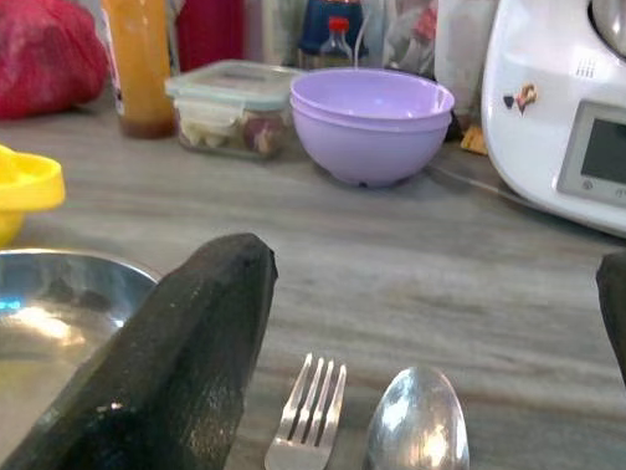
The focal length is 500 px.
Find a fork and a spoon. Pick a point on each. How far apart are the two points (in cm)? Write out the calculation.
Fork: pixel (298, 453), depth ≈ 19.1 cm
Spoon: pixel (415, 468), depth ≈ 17.9 cm
Gap across the image ≈ 4.4 cm
Depth gap = 19.1 - 17.9 = 1.2 cm
Total distance = sqrt(gap across the image^2 + depth gap^2) = sqrt(4.4^2 + 1.2^2) = 4.6 cm
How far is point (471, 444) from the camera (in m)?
0.207
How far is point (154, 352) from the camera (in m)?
0.061
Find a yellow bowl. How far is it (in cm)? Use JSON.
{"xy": [25, 179], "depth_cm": 26.6}
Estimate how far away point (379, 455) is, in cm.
18.4
